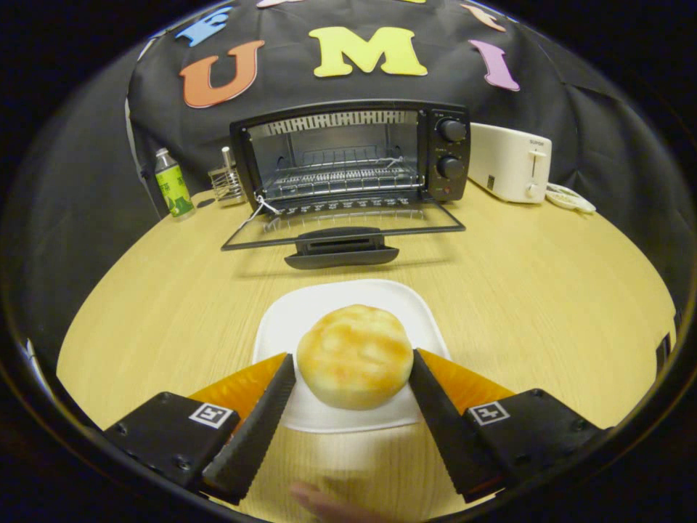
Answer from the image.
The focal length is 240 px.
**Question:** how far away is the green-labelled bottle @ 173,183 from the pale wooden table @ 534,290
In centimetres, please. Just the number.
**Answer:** 64.9

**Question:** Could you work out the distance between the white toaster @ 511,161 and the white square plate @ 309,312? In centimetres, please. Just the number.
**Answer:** 40.8

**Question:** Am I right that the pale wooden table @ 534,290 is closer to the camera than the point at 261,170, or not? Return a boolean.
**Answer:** true

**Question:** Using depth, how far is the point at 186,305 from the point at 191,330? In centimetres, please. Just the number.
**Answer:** 4.6

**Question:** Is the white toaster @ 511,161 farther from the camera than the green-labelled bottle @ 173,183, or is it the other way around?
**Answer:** green-labelled bottle

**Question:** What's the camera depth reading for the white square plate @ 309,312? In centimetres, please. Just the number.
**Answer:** 19.3

